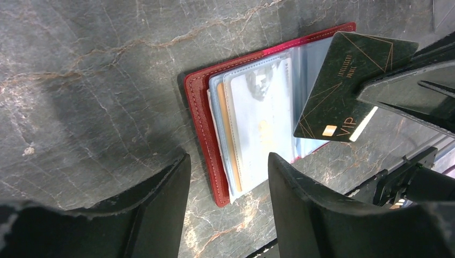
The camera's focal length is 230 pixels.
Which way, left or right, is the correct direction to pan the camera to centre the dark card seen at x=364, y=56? right
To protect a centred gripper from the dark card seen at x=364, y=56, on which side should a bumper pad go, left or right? right
